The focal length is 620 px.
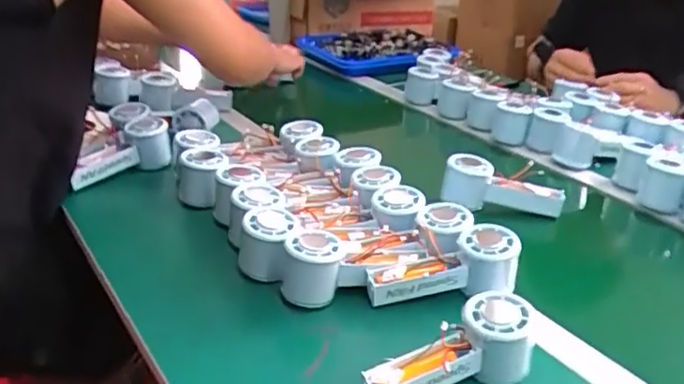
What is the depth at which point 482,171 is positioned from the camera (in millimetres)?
762

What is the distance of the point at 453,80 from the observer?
109.0 cm

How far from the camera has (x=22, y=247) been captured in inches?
30.44

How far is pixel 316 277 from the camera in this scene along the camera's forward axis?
58.6 cm

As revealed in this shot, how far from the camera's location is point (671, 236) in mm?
799

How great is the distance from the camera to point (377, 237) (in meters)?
0.63

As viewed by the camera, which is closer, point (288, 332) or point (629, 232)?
point (288, 332)

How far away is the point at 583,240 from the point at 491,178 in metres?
0.27

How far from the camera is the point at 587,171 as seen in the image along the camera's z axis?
0.90 meters

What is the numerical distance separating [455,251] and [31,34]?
1.718 feet

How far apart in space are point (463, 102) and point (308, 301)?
59.7 cm

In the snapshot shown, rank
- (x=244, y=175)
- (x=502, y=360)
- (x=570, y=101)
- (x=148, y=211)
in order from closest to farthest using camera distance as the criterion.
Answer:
(x=502, y=360)
(x=244, y=175)
(x=148, y=211)
(x=570, y=101)

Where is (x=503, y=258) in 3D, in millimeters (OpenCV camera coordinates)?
(153, 63, 584)

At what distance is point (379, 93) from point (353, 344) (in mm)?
765

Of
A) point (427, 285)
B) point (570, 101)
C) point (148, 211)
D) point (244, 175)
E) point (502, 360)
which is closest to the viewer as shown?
point (502, 360)

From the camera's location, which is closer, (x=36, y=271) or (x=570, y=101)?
(x=36, y=271)

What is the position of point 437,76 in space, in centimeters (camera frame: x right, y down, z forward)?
(17.0, -20.7, 110.3)

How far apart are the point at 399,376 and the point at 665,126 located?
69.8 cm

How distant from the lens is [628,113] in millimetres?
998

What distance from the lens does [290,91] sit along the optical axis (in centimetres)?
124.1

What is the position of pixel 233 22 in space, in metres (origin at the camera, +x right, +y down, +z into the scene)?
(-0.145, -0.226, 0.825)

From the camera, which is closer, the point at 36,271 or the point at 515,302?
the point at 515,302

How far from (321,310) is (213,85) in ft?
2.19
